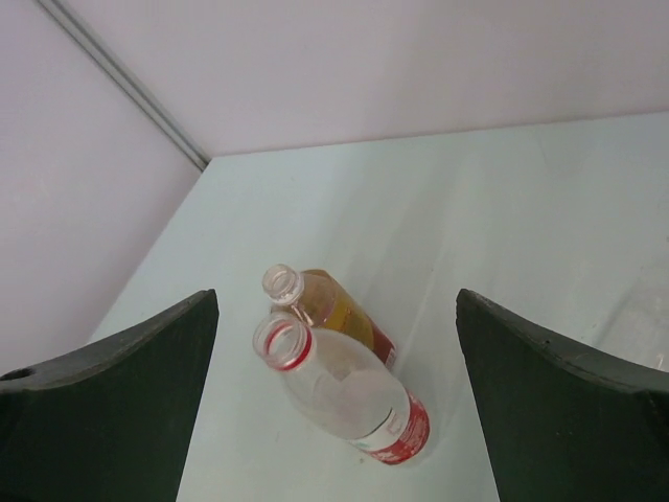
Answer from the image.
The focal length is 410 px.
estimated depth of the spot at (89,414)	0.07 meters.
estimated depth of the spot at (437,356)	0.41 meters.
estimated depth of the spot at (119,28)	0.70 meters.
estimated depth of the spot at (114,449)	0.08 meters.
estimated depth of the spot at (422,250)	0.50 meters.
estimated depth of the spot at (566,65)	0.48 meters.
